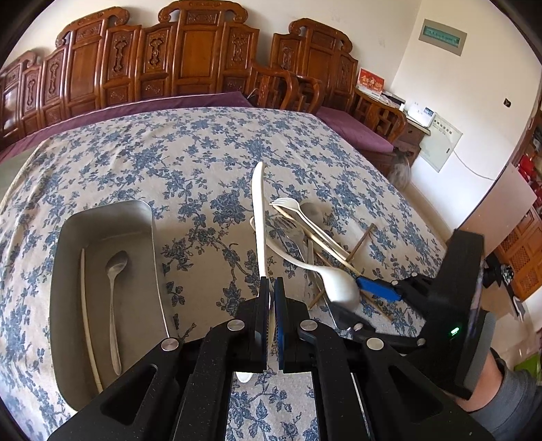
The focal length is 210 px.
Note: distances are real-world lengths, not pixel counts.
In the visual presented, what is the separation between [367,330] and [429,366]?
0.07 meters

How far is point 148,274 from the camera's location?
0.20 meters

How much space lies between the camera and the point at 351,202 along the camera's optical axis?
0.38m

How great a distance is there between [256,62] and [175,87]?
498mm

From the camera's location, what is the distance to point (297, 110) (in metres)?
0.92

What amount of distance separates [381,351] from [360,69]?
187.1 cm

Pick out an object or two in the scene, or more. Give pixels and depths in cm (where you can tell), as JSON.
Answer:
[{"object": "metal spoon", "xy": [116, 264], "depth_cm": 19.7}, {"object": "cream ladle", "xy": [339, 286], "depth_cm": 21.0}, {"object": "blue-flowered cloth", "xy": [189, 162], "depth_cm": 35.8}, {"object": "tray", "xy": [65, 272]}, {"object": "chopstick", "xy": [85, 316]}]

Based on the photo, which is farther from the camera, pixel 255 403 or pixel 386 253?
pixel 386 253

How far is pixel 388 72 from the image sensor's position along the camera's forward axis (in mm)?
1372

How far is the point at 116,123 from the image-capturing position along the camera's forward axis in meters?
0.44

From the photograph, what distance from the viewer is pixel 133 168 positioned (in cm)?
31.8

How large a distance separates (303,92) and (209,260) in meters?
0.95

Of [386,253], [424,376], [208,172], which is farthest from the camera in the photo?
[208,172]

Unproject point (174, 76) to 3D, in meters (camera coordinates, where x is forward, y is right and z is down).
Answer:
(0.906, -0.538, -0.819)

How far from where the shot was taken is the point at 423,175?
1.46 m

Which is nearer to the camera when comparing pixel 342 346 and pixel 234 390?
pixel 342 346

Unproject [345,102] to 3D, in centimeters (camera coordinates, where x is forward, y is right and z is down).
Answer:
(139.0, 57.6, -91.9)

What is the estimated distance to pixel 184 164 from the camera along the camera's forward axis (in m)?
0.35
